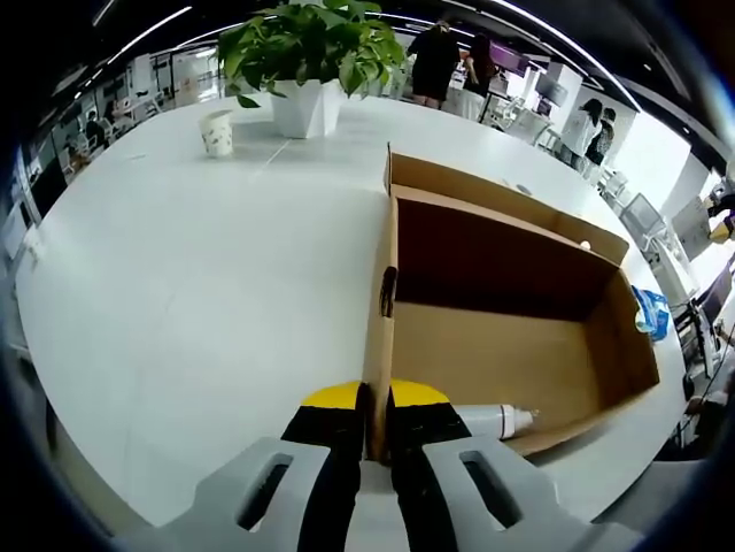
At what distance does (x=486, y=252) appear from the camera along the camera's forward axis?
183 millimetres

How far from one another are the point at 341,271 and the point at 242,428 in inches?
6.49

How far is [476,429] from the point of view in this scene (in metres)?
0.126

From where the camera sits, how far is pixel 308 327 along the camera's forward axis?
190 millimetres

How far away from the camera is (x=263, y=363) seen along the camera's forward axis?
16.4 centimetres

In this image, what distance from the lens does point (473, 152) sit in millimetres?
519

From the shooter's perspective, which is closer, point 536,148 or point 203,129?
point 203,129

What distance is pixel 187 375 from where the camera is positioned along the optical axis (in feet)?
0.463

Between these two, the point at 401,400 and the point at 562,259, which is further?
the point at 562,259

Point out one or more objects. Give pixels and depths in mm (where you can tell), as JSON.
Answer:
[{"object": "paper cup", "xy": [218, 129], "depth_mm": 307}, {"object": "white table", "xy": [172, 288], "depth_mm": 184}, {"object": "potted plant", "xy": [312, 52]}]

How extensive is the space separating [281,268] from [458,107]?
2.933m

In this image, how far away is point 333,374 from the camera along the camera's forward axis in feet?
0.557

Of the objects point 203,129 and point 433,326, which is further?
point 203,129

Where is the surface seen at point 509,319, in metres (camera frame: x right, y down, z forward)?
(0.137, 0.047, 0.218)

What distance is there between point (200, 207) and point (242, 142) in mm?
233

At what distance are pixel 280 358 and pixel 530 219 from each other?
1.232 feet

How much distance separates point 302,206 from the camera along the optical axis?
0.930ft

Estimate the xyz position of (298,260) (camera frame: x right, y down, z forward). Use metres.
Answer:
(-0.077, -0.012, 0.231)
